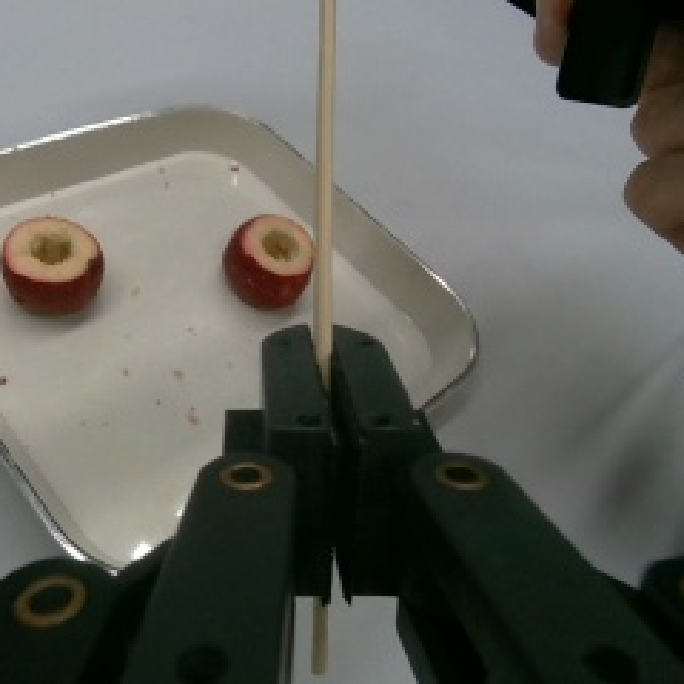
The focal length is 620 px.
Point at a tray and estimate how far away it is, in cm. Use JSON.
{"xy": [101, 391], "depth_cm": 17.5}
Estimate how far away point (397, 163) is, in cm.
29.2
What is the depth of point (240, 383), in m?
0.189
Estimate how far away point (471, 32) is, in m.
0.412
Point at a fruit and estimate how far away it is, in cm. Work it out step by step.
Position in the image: (49, 249)
Edges: (1, 266), (104, 266)
Span in the image = 104 − 1 = 103 px
True span ≈ 2.8 cm
Distance from the camera = focal length × true span ÷ span in the image = 620 × 2.8 ÷ 103 = 16.9 cm
